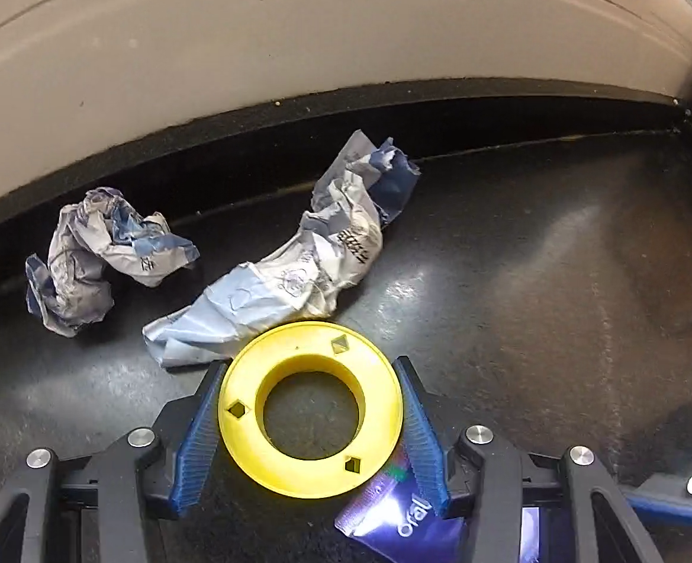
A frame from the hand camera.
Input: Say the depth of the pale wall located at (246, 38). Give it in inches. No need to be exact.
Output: Roughly 4 in.
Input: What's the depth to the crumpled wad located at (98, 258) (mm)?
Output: Roughly 115 mm.
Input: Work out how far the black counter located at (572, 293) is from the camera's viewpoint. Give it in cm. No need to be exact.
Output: Roughly 16 cm.
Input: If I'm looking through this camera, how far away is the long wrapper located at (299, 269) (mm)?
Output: Roughly 120 mm.
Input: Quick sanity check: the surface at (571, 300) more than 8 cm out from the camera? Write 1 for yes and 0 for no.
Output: 1
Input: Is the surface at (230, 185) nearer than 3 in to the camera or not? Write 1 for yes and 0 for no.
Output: 0
